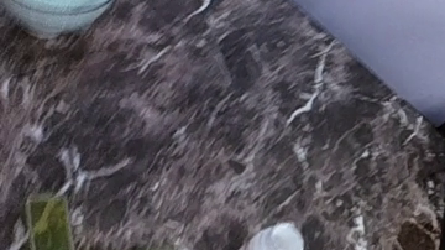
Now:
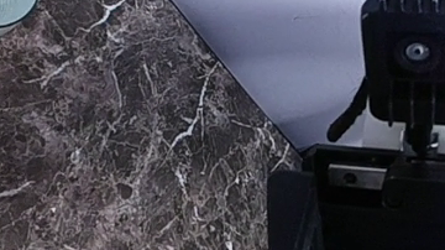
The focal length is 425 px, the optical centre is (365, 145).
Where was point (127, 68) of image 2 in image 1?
[233, 50]
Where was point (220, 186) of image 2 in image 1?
[346, 160]
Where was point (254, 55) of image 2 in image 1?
[371, 31]
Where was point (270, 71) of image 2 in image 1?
[391, 45]
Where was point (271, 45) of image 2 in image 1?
[387, 18]
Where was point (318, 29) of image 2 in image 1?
out of view
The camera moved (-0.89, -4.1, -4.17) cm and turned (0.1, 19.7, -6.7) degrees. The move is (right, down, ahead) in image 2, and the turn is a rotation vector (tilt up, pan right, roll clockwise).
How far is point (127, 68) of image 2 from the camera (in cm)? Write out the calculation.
Match in image 1: (233, 50)
Lens distortion: too large to triangulate
Estimated depth: about 39.9 cm
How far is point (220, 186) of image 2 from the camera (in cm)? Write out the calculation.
Match in image 1: (346, 160)
Lens distortion: too large to triangulate
Estimated depth: about 46.3 cm
